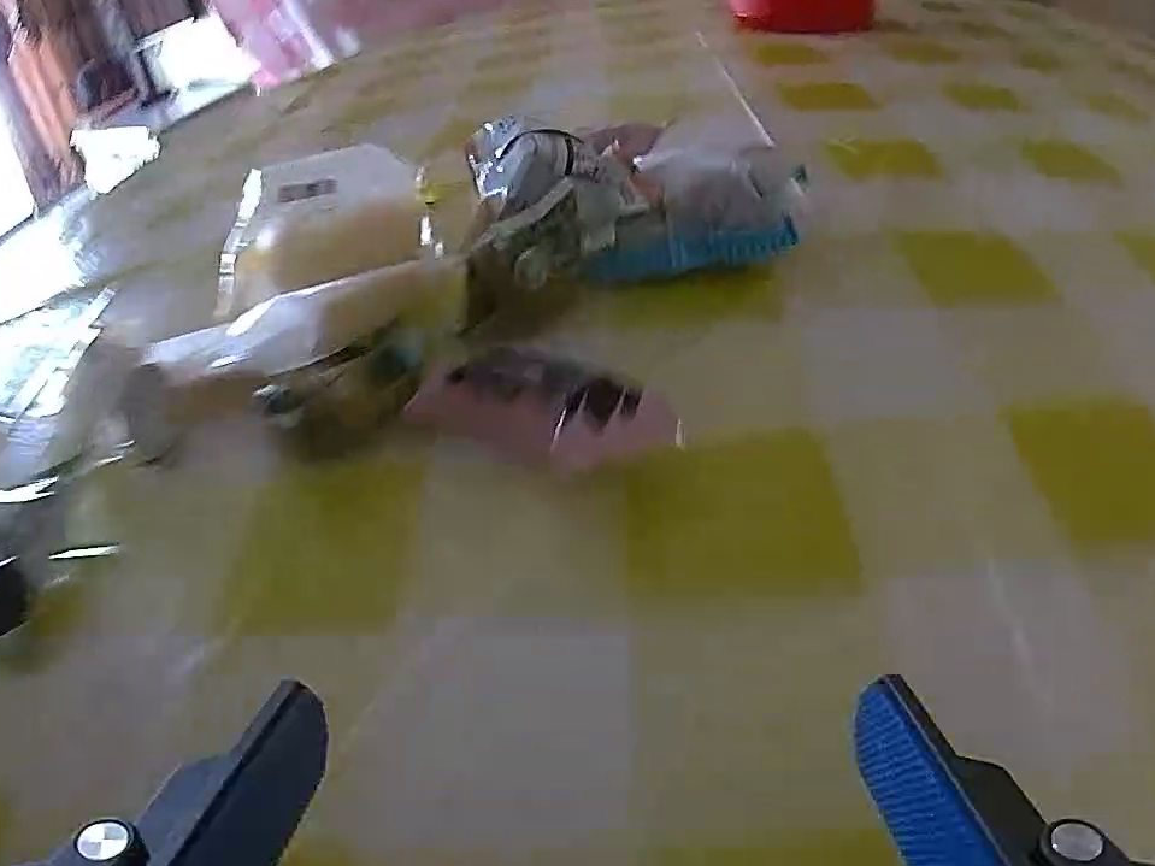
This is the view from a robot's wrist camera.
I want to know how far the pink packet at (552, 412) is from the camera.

About 19.5 cm from the camera.

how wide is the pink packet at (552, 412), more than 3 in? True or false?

false

